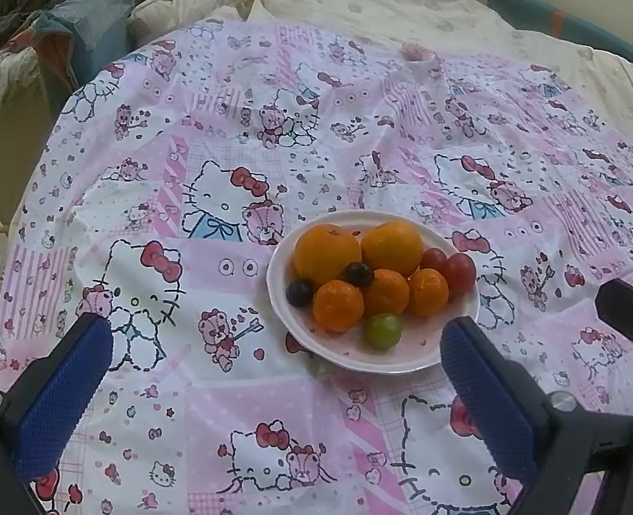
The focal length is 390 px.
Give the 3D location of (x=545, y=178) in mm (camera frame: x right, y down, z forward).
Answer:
(320, -97, 465)

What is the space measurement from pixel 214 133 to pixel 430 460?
1.465 ft

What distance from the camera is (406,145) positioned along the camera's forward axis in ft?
1.798

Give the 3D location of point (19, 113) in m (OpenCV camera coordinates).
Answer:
(-0.579, -0.266, 0.561)

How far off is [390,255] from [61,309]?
304 millimetres

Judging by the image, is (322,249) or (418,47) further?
(418,47)

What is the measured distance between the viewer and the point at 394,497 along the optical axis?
0.764 ft

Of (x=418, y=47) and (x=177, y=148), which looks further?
(x=418, y=47)

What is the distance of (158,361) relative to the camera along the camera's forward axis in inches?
10.71

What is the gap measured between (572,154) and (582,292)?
1.087ft

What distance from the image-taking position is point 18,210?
12.90 inches

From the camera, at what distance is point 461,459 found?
253 mm

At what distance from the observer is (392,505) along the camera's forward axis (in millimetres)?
228

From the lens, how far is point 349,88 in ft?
1.938

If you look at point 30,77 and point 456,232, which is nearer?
point 456,232

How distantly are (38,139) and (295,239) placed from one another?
2.036 feet

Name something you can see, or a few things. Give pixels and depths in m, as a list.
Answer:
- round white ceramic plate (405, 360): 0.305 m
- oranges (327, 253): 0.339 m

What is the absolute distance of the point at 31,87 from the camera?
532 mm
